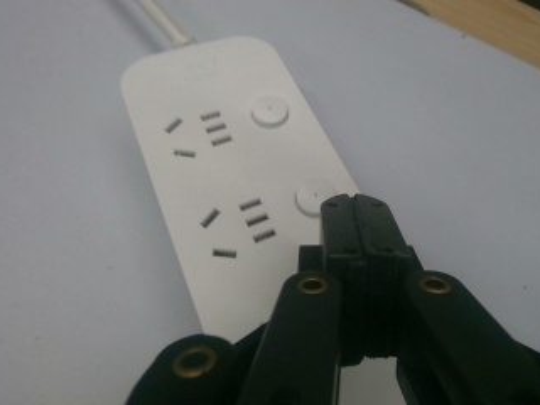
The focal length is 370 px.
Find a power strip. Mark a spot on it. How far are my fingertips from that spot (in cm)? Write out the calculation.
Where the fingertips would meet: pixel (340, 223), depth ≈ 11.2 cm
Power strip: pixel (208, 169), depth ≈ 12.9 cm
Forward = object depth - fingertip depth = 12.9 - 11.2 = 1.7 cm
Right of the fingertips ≈ -4.5 cm
Down from the fingertips ≈ -1.8 cm
Total distance = sqrt(forward^2 + right^2 + down^2) = sqrt(1.7^2 + (-4.5)^2 + (-1.8)^2) = 5.1 cm
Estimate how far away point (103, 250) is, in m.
0.143
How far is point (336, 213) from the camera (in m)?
0.093
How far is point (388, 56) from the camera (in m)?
0.210
